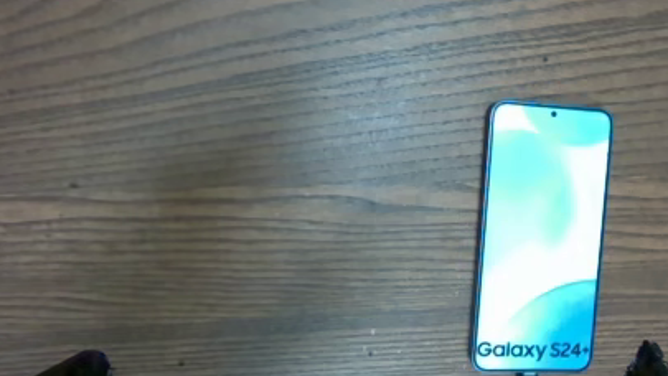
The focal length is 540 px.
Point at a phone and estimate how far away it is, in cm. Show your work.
Location: (546, 141)
Edge pixels: (531, 370), (552, 106)
Apparent size = √((552 - 531)² + (370 - 106)²) = 265 px
Physical size ≈ 15.6 cm
Distance from the camera = focal length × physical size / apparent size = 540 × 15.6 / 265 = 31.8 cm
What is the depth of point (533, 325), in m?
0.315
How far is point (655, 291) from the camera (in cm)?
33.6
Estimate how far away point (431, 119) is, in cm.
30.6
